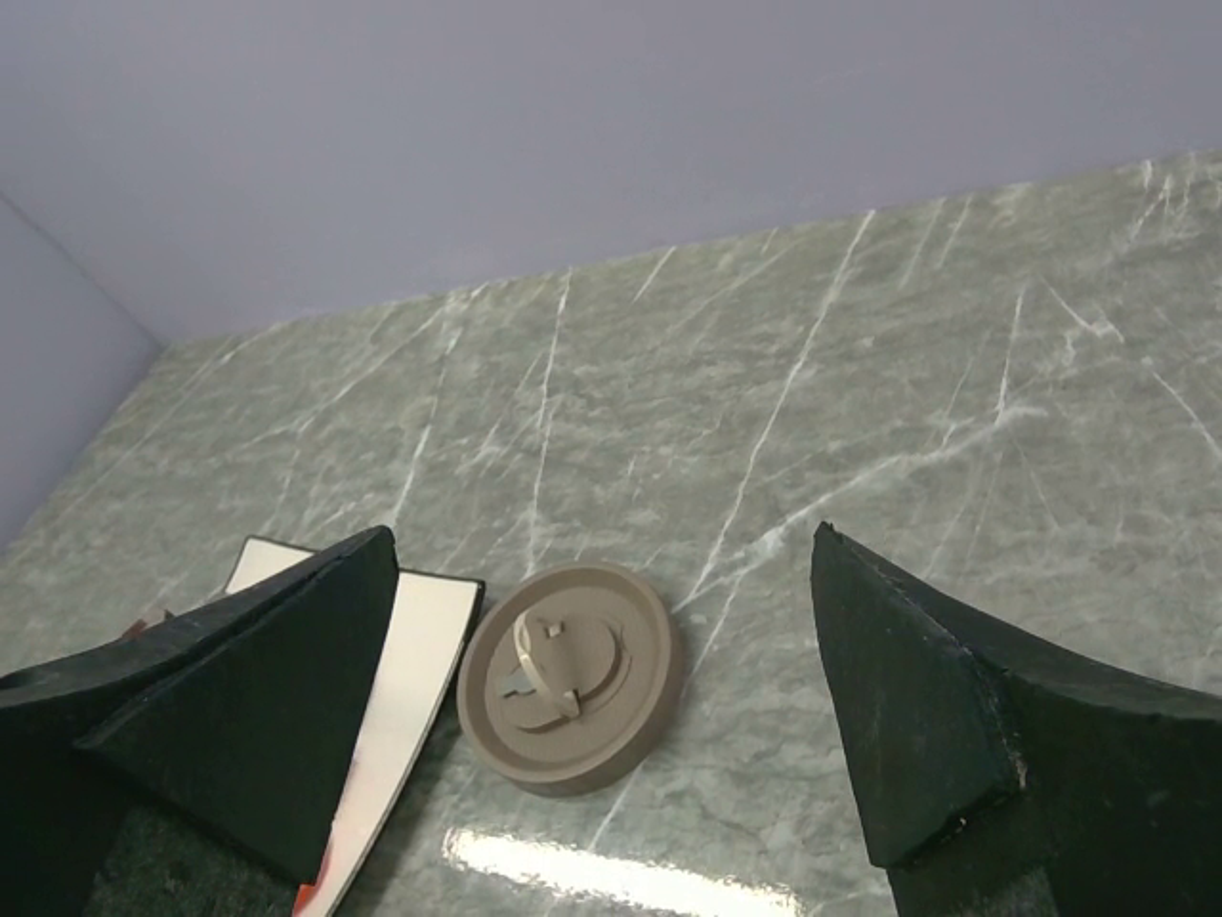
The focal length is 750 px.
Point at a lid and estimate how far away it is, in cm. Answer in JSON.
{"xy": [569, 679], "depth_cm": 36.1}
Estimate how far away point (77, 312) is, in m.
0.805
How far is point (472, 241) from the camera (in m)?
0.639
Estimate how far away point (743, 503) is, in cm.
40.8
